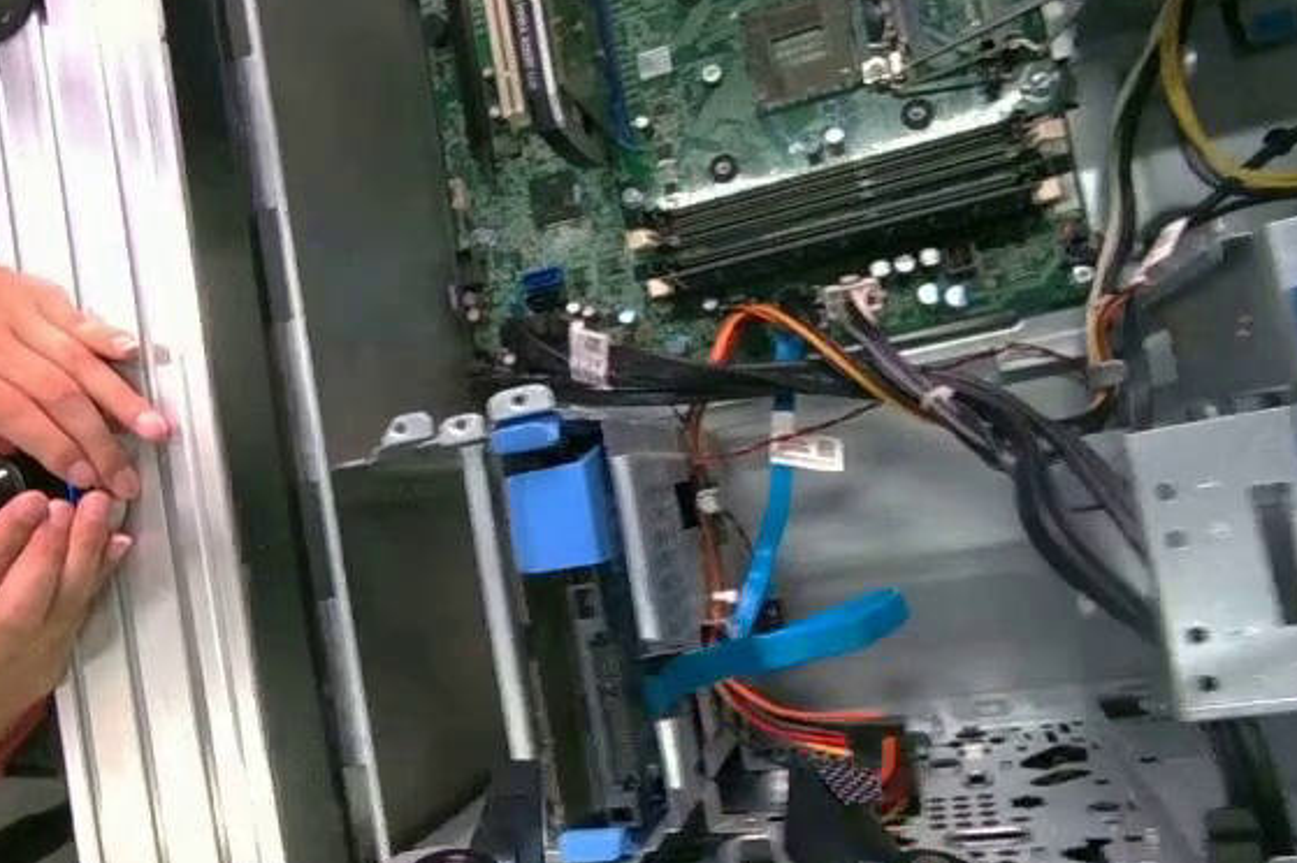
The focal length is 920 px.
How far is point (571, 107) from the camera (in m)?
0.331
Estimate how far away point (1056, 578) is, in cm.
34.7
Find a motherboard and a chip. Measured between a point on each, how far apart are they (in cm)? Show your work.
Motherboard: at (748, 86), depth ≈ 36.6 cm
Chip: at (799, 40), depth ≈ 36.0 cm
Gap in the image plane ≈ 2.5 cm
Depth gap = 36.6 - 36.0 = 0.6 cm
Total distance = sqrt(gap in the image plane^2 + depth gap^2) = sqrt(2.5^2 + 0.6^2) = 2.6 cm
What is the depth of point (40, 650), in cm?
46.1
